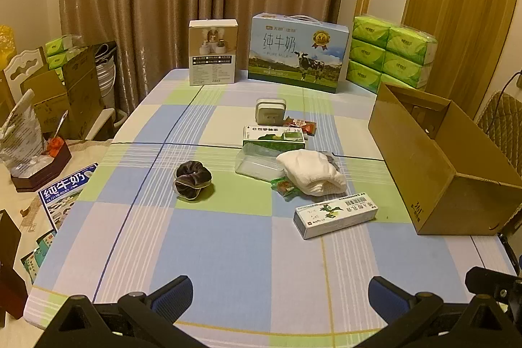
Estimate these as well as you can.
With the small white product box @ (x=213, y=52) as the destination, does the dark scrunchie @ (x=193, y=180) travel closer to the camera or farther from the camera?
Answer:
Farther.
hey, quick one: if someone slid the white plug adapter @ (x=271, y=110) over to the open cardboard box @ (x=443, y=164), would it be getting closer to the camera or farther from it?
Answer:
Closer.
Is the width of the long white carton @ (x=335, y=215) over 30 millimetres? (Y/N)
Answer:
Y.
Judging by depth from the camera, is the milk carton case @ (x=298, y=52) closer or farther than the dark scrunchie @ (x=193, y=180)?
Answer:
Farther.
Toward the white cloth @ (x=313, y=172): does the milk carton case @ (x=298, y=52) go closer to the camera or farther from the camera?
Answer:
Closer.
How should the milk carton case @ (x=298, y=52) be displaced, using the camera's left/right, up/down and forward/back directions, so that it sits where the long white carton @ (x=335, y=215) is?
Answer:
Right 28 millimetres; down 453 millimetres; back 290 millimetres.
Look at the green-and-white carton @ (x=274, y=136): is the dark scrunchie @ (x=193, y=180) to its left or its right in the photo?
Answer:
Left.
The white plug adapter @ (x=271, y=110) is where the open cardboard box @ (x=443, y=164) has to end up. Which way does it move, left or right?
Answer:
Left.
